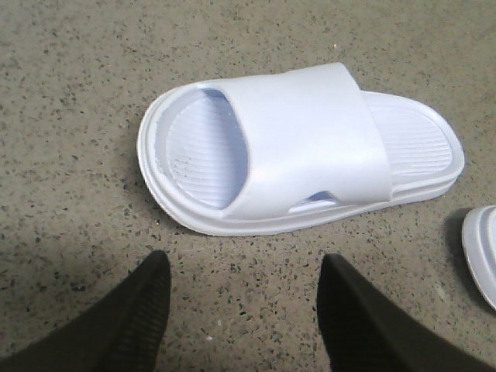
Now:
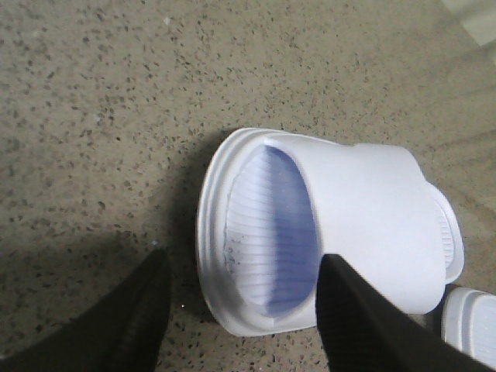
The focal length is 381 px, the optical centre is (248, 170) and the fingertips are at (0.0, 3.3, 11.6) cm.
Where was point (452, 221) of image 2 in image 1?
[445, 127]
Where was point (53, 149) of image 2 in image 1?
[31, 125]
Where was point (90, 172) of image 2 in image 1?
[62, 136]
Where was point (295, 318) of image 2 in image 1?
[237, 205]
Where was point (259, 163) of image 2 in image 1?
[201, 106]
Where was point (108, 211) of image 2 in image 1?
[81, 161]
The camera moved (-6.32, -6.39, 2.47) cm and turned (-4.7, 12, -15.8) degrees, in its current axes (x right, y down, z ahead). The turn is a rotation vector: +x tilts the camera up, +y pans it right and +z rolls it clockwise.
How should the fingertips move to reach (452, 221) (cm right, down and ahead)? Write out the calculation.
Match in image 1: (445, 127)
Lens distortion: small
Corrected for the turn = (445, 127) rotated by (4.7, -12, 15.8) degrees = (362, 141)
Parallax in x = 362 - 452 = -90 px
Pixels from centre = 362 - 248 = 114 px
Depth = (focal length * move right - pixels from centre * move ahead) / parallax = (381 * (-6.32) - 114 * 2.47) / (-90) = (-2407.92 - 281.58) / (-90) = -2689.5 / (-90) = 29.9 cm
Right of the camera ≈ 15.8 cm
Down from the camera ≈ 3.9 cm
From the fingertips = (right, down, depth) - fingertips = (15.8, 3.9, 29.9) - (0.0, 3.3, 11.6) = (15.8, 0.6, 18.3) cm
Would closing now pinch that exact spot? no
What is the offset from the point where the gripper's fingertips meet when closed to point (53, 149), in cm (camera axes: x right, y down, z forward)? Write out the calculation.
Match in image 1: (31, 125)
Lens distortion: small
Corrected for the turn = (31, 125) rotated by (4.7, -12, 15.8) degrees = (-66, 3)
Parallax in y = 3 - 149 = -146 px
Pixels from centre = 3 - 170 = -167 px
Depth = (focal length * move down - pixels from centre * move ahead) / parallax = (381 * (-6.39) - (-167) * 2.47) / (-146) = (-2434.59 - (-412.49)) / (-146) = -2022.1 / (-146) = 13.8 cm
Right of the camera = (x - centre x) * depth / focal length = (53 - 248) * 13.8 / 381 = -7.1 cm
Down from the camera = (y - centre y) * depth / focal length = (149 - 170) * 13.8 / 381 = -0.8 cm
From the fingertips = (right, down, depth) - fingertips = (-7.1, -0.8, 13.8) - (0.0, 3.3, 11.6) = (-7.1, -4.1, 2.2) cm
Would closing now pinch that exact spot? no
